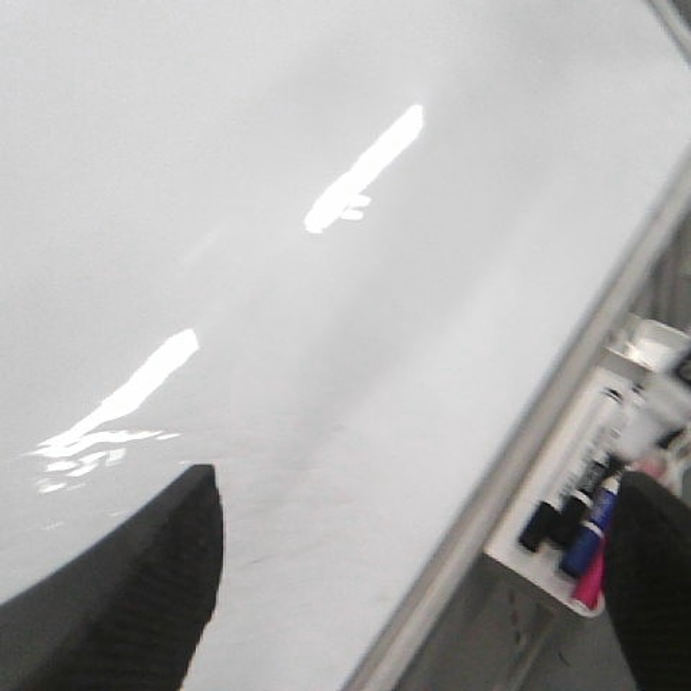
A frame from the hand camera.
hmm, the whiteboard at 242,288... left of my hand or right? left
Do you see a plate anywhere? no
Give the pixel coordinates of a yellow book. I don't see a yellow book.
